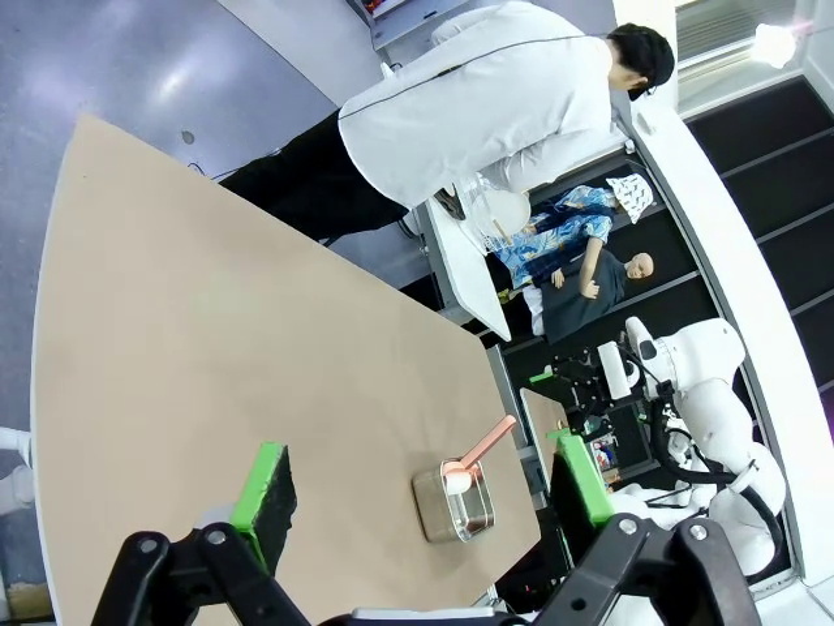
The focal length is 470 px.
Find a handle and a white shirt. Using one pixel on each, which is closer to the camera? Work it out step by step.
Handle: at (508, 423), depth ≈ 70.1 cm
White shirt: at (514, 116), depth ≈ 97.0 cm
Comparison: 70.1 < 97.0
Answer: handle
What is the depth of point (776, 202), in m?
2.547
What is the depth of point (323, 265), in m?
0.696
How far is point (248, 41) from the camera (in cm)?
258.8
